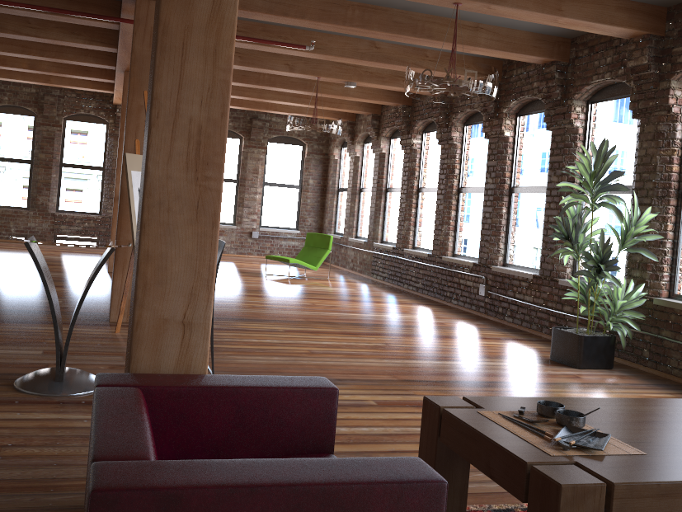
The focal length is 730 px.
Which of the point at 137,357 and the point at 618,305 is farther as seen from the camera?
the point at 618,305

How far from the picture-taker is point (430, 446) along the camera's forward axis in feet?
9.24

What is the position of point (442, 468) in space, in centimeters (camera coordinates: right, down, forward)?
(38, 79, 278)

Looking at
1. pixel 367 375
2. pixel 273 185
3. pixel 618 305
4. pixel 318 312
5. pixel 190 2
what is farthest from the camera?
pixel 273 185

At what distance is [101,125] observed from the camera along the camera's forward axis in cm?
1555

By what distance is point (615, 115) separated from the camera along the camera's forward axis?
25.5ft

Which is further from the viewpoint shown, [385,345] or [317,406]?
[385,345]

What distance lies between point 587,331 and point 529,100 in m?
3.46

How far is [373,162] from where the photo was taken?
1465cm

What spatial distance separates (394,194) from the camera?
1342cm

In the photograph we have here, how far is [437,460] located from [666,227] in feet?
16.3

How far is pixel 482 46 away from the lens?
7847mm

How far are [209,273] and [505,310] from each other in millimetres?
7054

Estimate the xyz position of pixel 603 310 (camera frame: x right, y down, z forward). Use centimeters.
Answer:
(239, 49, 679)

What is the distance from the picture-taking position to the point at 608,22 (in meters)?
6.60

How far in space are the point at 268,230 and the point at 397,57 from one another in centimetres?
820

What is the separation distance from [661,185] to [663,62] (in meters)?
1.15

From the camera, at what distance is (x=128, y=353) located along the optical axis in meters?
2.78

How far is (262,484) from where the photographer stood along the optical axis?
172 centimetres

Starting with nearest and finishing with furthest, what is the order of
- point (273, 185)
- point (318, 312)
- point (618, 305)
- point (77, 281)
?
point (618, 305) → point (318, 312) → point (77, 281) → point (273, 185)

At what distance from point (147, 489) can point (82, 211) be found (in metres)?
14.9

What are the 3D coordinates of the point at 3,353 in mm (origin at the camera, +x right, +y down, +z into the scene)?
(-2452, 707, 5288)

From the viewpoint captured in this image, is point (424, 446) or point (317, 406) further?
point (424, 446)
